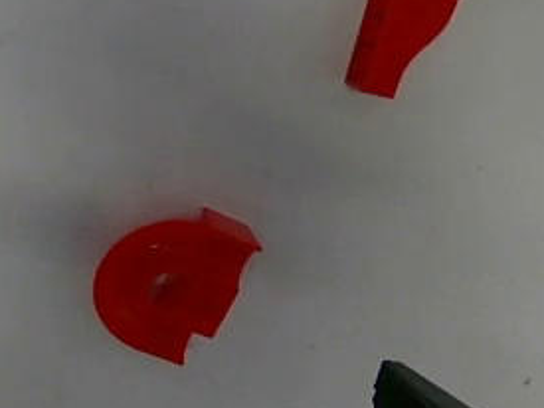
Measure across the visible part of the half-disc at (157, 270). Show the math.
Real size ≈ 3.9 cm
Edge pixels: (112, 248), (231, 307)
Apparent size = √((231 − 112)² + (307 − 248)²) = 133 px
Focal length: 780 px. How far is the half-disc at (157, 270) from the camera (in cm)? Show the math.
Depth = focal length × real size ÷ apparent size = 780 × 3.9 ÷ 133 = 22.9 cm
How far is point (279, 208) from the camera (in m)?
0.234
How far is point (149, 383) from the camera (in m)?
0.251
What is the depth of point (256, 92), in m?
0.219
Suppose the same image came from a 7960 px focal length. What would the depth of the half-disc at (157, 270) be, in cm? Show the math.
Depth = focal length × real size ÷ apparent size = 7960 × 3.9 ÷ 133 = 233.4 cm
